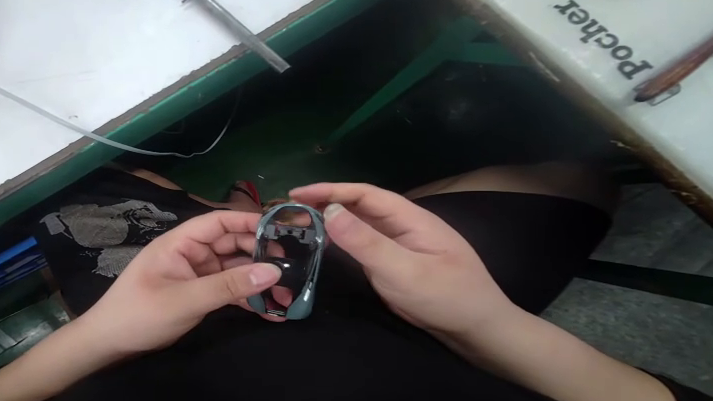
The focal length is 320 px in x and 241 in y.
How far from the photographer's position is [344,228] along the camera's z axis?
0.656 feet

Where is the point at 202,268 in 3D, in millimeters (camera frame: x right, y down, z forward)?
(-108, 68, 212)

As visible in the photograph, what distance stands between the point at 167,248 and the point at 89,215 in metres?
0.271

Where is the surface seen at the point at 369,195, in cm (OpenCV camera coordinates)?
(0.7, -0.4, 23.4)

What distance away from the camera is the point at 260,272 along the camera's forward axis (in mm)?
186

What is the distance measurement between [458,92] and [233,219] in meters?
1.159

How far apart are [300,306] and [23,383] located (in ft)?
0.685

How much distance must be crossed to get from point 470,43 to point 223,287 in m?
0.412

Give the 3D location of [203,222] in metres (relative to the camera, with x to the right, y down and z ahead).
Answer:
(-0.100, 0.020, 0.198)

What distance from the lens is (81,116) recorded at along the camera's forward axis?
0.203m

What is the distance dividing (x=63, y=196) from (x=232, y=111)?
429 mm

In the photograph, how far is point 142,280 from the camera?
0.531 ft

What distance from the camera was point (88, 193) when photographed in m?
0.346

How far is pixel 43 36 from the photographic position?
0.194m

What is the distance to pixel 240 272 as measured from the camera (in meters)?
0.182

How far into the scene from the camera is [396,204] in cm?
23.4

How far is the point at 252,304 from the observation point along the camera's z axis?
0.673 ft
